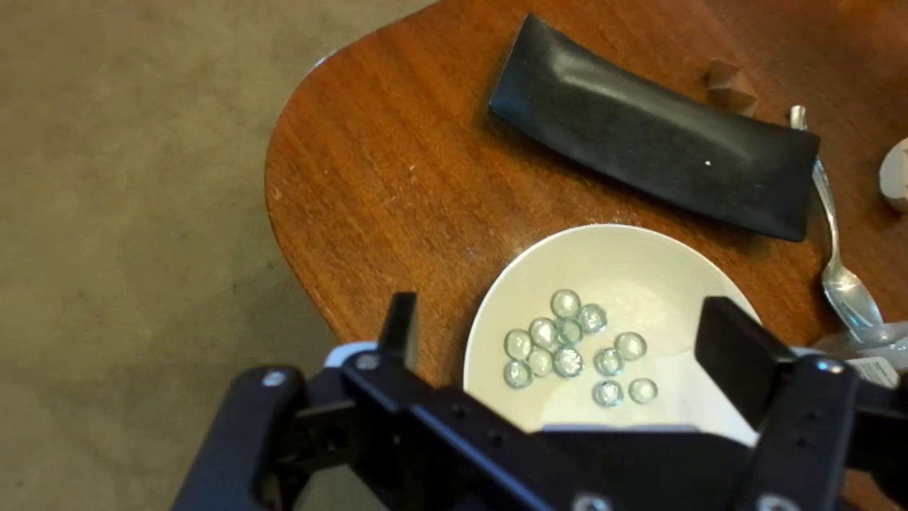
A ruler laid along the curved black dish at x=653, y=135 would read about 25.7 cm.
